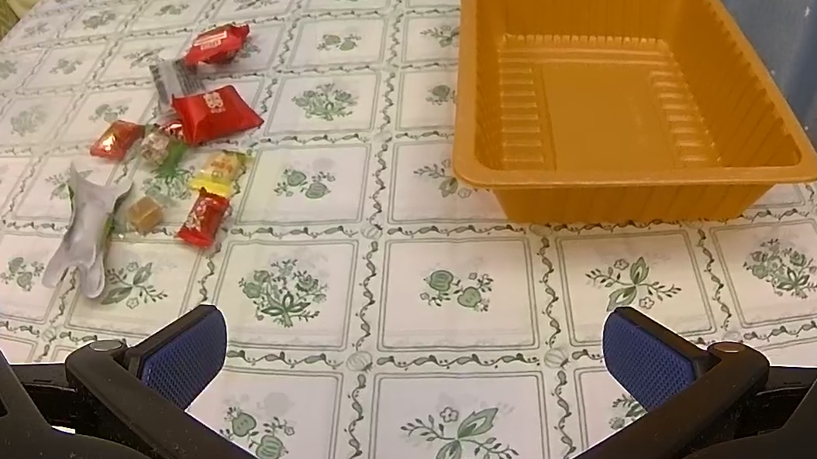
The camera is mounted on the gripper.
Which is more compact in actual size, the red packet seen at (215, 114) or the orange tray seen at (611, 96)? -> The red packet
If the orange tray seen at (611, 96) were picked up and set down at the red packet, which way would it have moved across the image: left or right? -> Left
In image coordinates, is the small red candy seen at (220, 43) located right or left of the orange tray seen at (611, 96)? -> Left
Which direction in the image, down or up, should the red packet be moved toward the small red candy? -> Up
